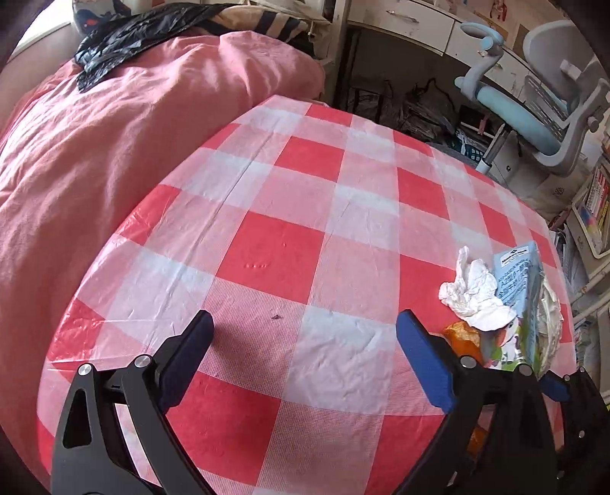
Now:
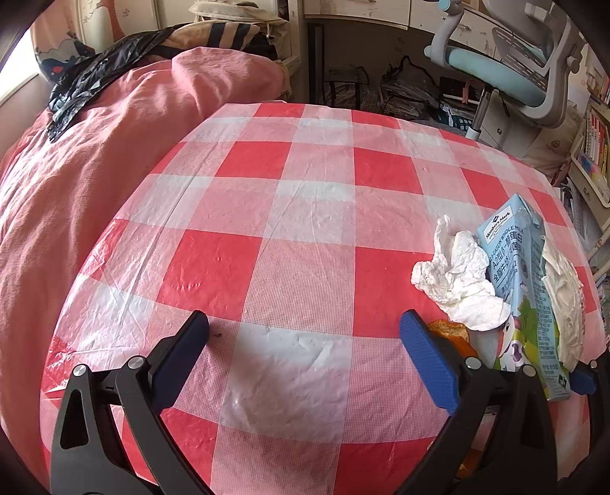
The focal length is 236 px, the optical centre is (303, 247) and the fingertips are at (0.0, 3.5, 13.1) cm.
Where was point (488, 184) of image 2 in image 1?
[498, 221]
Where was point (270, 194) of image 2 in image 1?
[329, 194]
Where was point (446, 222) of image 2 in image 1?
[465, 252]
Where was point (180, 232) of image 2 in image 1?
[242, 212]
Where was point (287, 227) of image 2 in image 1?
[346, 227]
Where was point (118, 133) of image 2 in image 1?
[170, 98]
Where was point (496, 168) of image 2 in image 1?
[506, 207]
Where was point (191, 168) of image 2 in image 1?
[249, 151]
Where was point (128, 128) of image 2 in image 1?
[181, 95]
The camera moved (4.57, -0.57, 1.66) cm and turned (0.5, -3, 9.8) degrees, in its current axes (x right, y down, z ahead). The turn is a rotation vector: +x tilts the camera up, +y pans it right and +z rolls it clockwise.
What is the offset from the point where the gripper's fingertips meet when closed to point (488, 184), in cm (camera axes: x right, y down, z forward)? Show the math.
Match in image 1: (498, 221)
Lens distortion: too large to triangulate
Depth: about 17.4 cm
Right of the camera: about 18.4 cm
Down from the camera: about -6.3 cm
From the fingertips = (right, down, depth) - fingertips = (18.4, -6.3, 17.4) - (0.0, 3.5, 13.1) = (18.4, -9.8, 4.3) cm
Is that point where the fingertips would close? no
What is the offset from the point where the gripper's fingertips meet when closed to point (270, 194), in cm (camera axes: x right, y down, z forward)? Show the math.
Match in image 1: (329, 194)
Lens distortion: small
Without the rotation = (329, 194) rotated by (-0.5, 3, -9.8) degrees = (332, 191)
Disparity in x = 332 - 270 = 62 px
Pixels from centre = 332 - 303 = 29 px
Depth = (focal length * move right - pixels from centre * move ahead) / disparity = (236 * 4.57 - 29 * 1.66) / 62 = (1078.52 - 48.14) / 62 = 1030.38 / 62 = 16.6 cm
Right of the camera: about -2.4 cm
Down from the camera: about -3.9 cm
From the fingertips = (right, down, depth) - fingertips = (-2.4, -3.9, 16.6) - (0.0, 3.5, 13.1) = (-2.4, -7.4, 3.5) cm
Is that point where the fingertips would close? no
